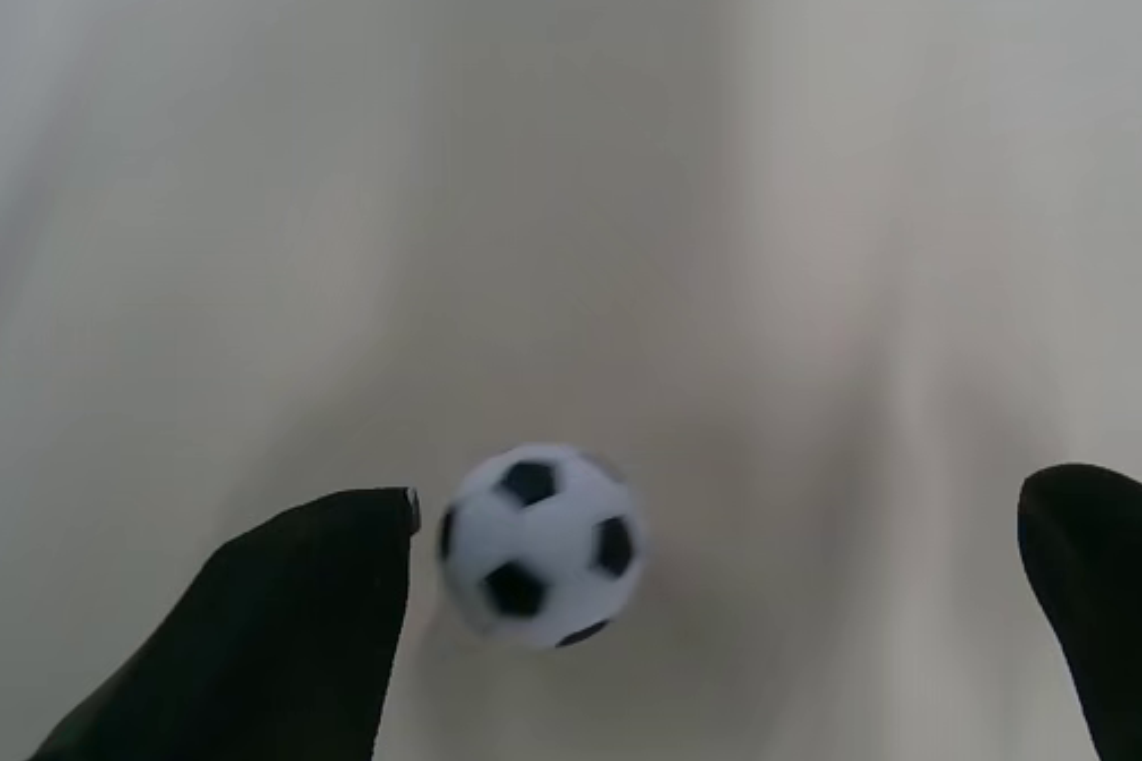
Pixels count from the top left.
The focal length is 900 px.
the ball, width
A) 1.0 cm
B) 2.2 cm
B) 2.2 cm
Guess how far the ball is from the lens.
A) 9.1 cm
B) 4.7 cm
A) 9.1 cm
